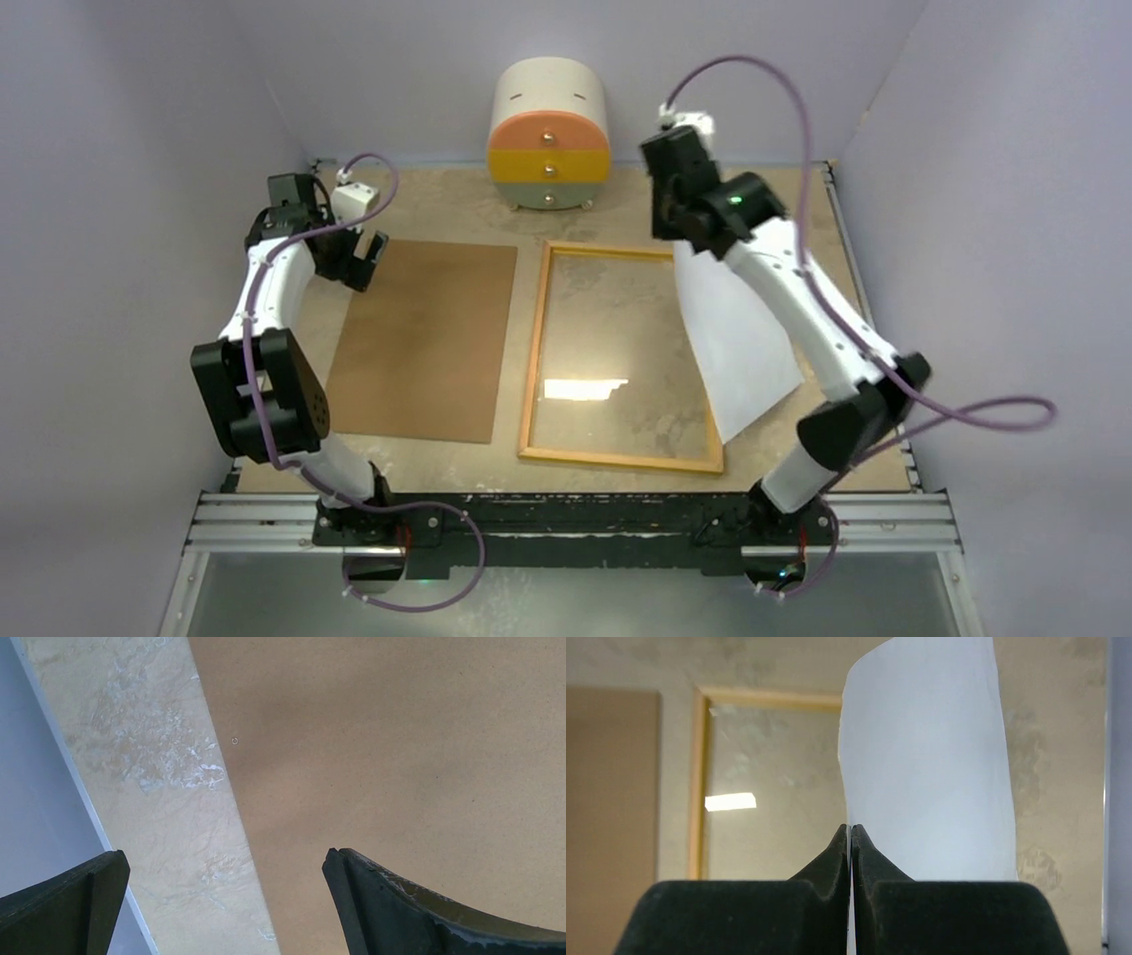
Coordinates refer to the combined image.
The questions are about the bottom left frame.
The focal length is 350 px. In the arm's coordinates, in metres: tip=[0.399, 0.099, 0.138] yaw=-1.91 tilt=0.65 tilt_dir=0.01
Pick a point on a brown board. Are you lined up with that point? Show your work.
Brown board: at (420, 728)
Spot straight below the gripper: (276, 797)
Offset right in the image ≈ 0.093 m
Offset up in the image ≈ 0.051 m
Image right, in the arm's axes = (cos(yaw), sin(yaw)) = (cos(-1.91), sin(-1.91)) = (-0.333, -0.943)
Image up, in the arm's axes = (-sin(yaw), cos(yaw)) = (0.943, -0.333)
Move = offset right × image right + offset up × image up = 0.093 × (-0.333, -0.943) + 0.051 × (0.943, -0.333) = (0.017, -0.105) m
Target = tip + move = (0.399, 0.099) + (0.017, -0.105) = (0.416, -0.006) m
Distance to move = √(0.017² + (-0.105)²) = 0.106 m
Lined up (within 0.02 m)? 0.106 ≥ 0.02, so no
